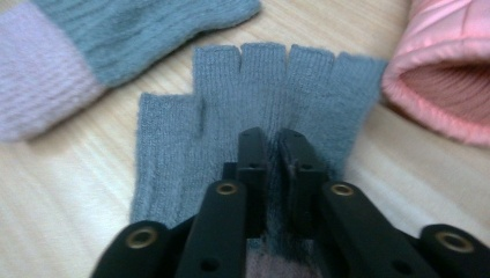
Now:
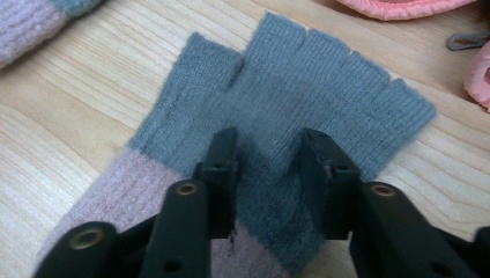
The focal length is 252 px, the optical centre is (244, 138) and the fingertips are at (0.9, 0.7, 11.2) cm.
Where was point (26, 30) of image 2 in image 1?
[62, 103]
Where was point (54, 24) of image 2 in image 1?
[92, 96]
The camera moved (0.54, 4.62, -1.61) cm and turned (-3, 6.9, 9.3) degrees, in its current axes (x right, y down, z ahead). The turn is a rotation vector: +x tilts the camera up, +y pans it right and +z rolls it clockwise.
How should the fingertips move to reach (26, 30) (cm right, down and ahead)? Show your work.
In image 1: (62, 103)
Lens distortion: small
With the camera's turn undone = (62, 103) rotated by (3, -6.9, -9.3) degrees = (5, 121)
Disparity in y = 121 - 30 = 91 px
Pixels from centre = 121 - 138 = -17 px
Depth = (focal length * move down - pixels from centre * move ahead) / disparity = (252 * 4.62 - (-17) * (-1.61)) / 91 = (1164.24 - 27.37) / 91 = 1136.87 / 91 = 12.5 cm
Right of the camera = (x - centre x) * depth / focal length = (26 - 244) * 12.5 / 252 = -10.8 cm
Down from the camera = (y - centre y) * depth / focal length = (30 - 138) * 12.5 / 252 = -5.4 cm
Offset = (right, down, depth) - fingertips = (-10.8, -5.4, 12.5) - (0.9, 0.7, 11.2) = (-11.7, -6.1, 1.3) cm
Is that point where the fingertips would close? no
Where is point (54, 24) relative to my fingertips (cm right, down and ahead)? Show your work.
In image 1: (92, 96)
Lens distortion: small
With the camera's turn undone = (92, 96) rotated by (3, -6.9, -9.3) degrees = (39, 108)
Disparity in y = 108 - 24 = 84 px
Pixels from centre = 108 - 138 = -30 px
Depth = (focal length * move down - pixels from centre * move ahead) / disparity = (252 * 4.62 - (-30) * (-1.61)) / 84 = (1164.24 - 48.3) / 84 = 1115.94 / 84 = 13.3 cm
Right of the camera = (x - centre x) * depth / focal length = (54 - 244) * 13.3 / 252 = -10.0 cm
Down from the camera = (y - centre y) * depth / focal length = (24 - 138) * 13.3 / 252 = -6.0 cm
Offset = (right, down, depth) - fingertips = (-10.0, -6.0, 13.3) - (0.9, 0.7, 11.2) = (-10.9, -6.7, 2.1) cm
Is that point where the fingertips would close? no
